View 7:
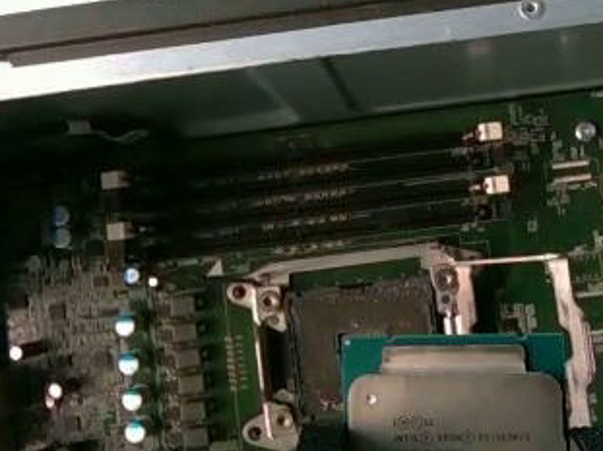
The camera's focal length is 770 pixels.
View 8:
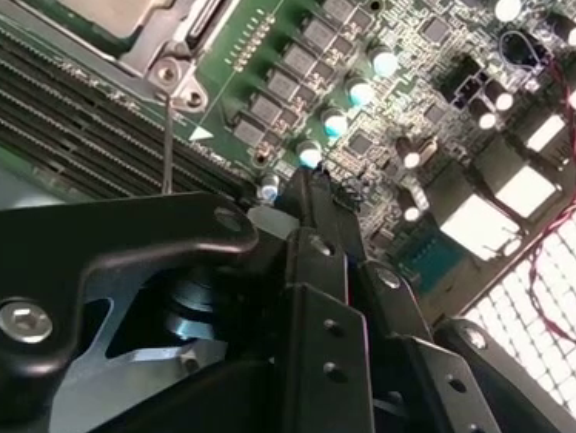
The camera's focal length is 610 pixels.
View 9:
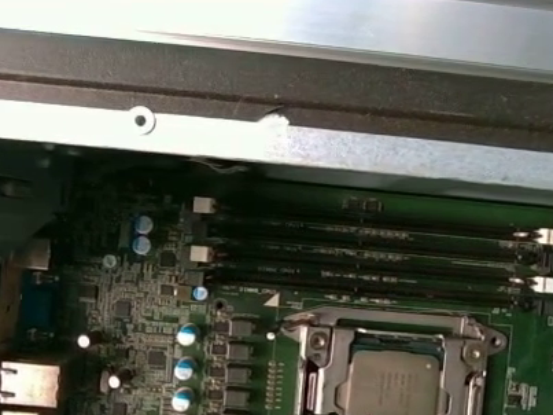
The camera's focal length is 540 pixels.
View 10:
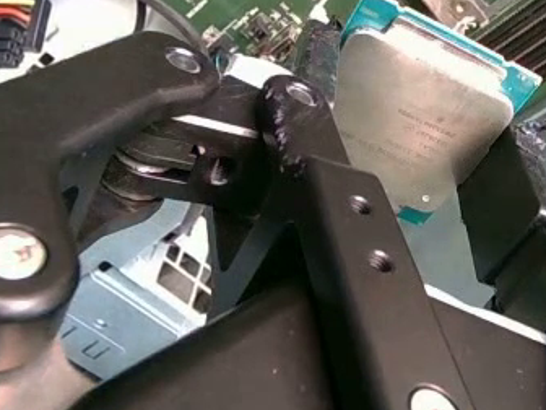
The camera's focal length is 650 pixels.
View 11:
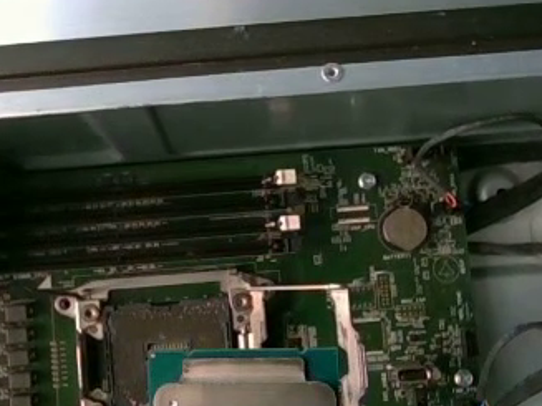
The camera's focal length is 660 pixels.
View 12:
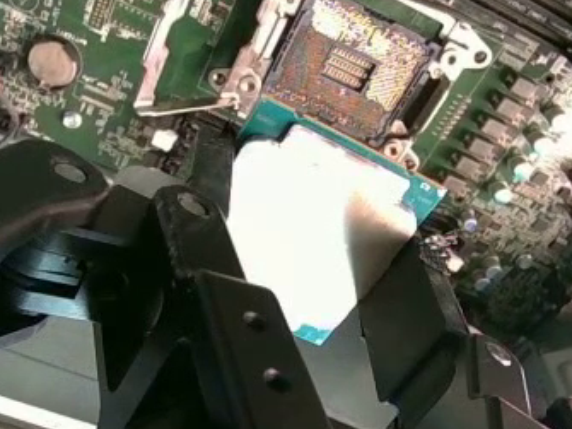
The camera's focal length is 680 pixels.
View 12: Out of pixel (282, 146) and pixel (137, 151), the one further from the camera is pixel (137, 151).
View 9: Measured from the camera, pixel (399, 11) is 10.5in away.
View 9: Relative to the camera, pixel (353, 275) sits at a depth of 9.4in.
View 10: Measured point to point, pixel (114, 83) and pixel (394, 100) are 2.6in apart.
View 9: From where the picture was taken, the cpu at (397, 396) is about 9.1in away.
